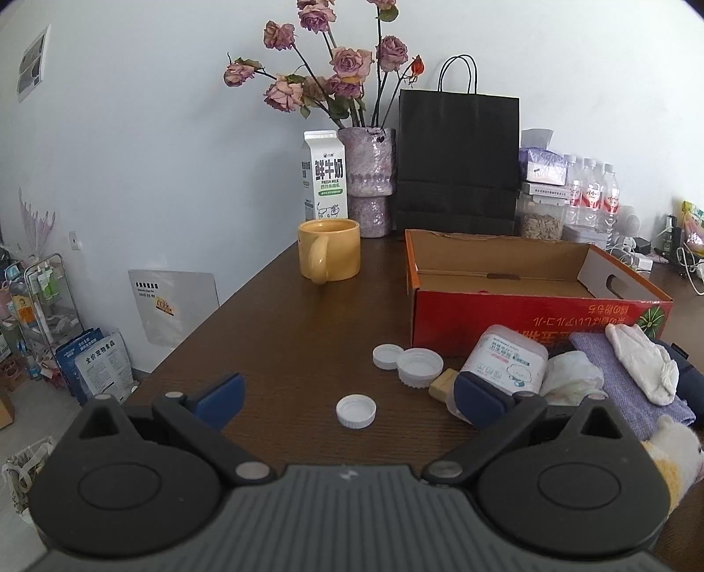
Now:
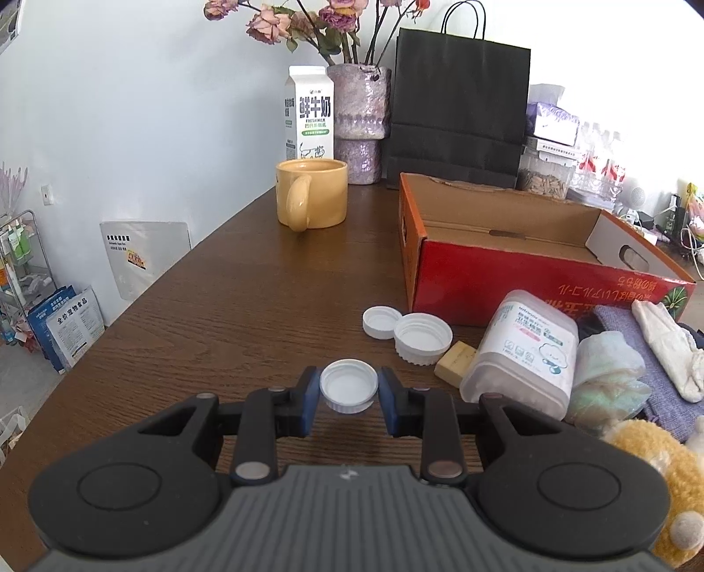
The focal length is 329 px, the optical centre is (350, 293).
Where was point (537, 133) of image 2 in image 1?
[529, 178]
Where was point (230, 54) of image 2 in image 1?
[248, 116]
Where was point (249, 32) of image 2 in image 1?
[266, 101]
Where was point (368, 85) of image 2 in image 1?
[375, 146]
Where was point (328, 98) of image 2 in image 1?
[340, 160]
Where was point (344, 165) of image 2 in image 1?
[356, 224]
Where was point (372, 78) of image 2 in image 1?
[378, 139]
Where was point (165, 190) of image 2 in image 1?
[192, 243]
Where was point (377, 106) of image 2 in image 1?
[384, 165]
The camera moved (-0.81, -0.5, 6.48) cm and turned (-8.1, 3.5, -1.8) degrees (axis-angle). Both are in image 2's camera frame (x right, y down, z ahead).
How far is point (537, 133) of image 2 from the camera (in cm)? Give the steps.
Match in image 1: (529, 178)
Lens distortion: too large to triangulate
Depth by eye ≈ 47.1 cm
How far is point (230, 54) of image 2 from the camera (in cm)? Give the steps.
Match in image 1: (248, 116)
Lens distortion: too large to triangulate
Depth by eye ≈ 58.7 cm
